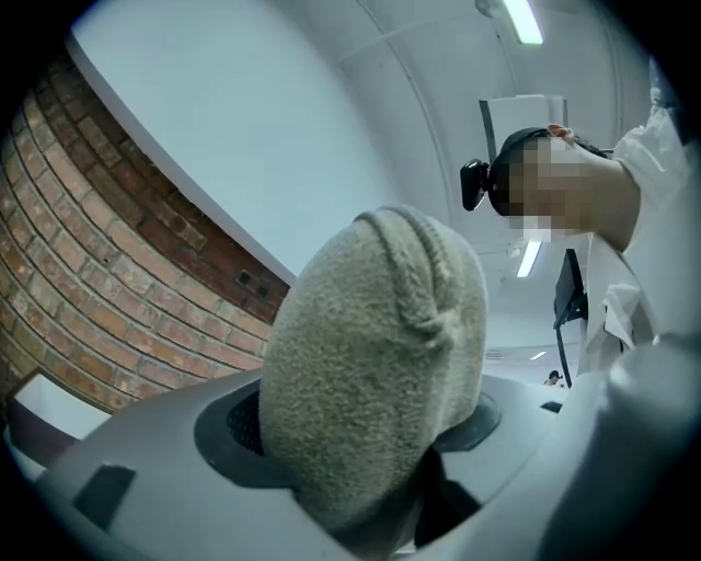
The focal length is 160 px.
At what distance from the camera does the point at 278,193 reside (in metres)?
0.425

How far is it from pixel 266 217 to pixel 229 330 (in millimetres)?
342

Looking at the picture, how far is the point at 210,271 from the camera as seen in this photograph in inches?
15.13

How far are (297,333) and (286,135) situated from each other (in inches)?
26.27

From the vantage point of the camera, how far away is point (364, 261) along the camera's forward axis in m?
0.064

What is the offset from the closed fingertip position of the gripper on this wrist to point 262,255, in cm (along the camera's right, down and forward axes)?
(-25.6, -13.1, 32.7)

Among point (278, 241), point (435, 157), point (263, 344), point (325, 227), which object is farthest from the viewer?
point (435, 157)

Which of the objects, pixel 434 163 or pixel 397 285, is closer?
pixel 397 285

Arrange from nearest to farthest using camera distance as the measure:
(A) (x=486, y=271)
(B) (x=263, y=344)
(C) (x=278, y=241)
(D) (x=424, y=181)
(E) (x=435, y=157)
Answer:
(C) (x=278, y=241)
(B) (x=263, y=344)
(E) (x=435, y=157)
(D) (x=424, y=181)
(A) (x=486, y=271)

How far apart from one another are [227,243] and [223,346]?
11.97 inches

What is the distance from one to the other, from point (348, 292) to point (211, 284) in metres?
0.502

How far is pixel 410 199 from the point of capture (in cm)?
152.5

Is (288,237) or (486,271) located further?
(486,271)

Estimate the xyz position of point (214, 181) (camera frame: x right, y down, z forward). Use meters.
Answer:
(-0.309, -0.233, 0.280)

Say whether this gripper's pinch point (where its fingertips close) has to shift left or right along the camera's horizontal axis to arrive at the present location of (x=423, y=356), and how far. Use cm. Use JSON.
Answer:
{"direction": "right", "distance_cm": 1.9}

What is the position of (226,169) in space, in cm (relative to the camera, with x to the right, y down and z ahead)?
(-29.8, -27.5, 29.8)

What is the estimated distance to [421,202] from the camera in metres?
1.507

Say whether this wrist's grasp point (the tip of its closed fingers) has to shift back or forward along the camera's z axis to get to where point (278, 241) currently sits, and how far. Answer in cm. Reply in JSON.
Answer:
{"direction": "forward", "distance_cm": 32.1}

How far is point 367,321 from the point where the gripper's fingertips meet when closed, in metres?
0.065

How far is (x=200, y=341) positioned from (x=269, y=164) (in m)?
0.532

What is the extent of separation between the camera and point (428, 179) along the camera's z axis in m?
1.290

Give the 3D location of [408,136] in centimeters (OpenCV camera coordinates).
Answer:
(47.0, -118.7, 103.9)

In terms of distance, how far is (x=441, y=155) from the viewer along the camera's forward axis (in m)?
1.068

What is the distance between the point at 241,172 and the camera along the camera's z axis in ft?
1.084

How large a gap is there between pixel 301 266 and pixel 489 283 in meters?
2.738

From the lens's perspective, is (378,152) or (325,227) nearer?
(325,227)

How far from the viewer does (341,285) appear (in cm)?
6.4
